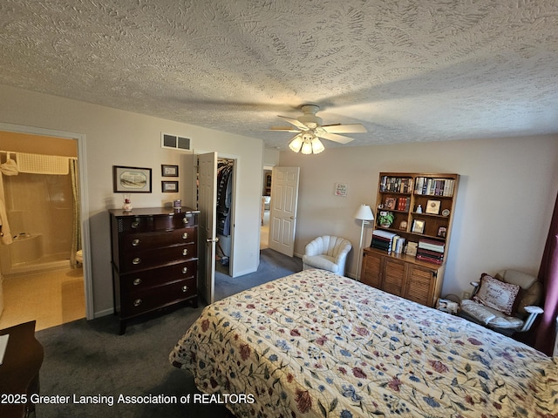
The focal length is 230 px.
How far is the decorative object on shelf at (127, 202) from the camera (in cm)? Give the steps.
Edges: (127, 194), (127, 211)
True size ≈ 19.3 cm
Size in the image = 211 − 194 = 17 px
Distance = focal length × true size / size in the image = 230 × 19.3 / 17 = 261.1 cm
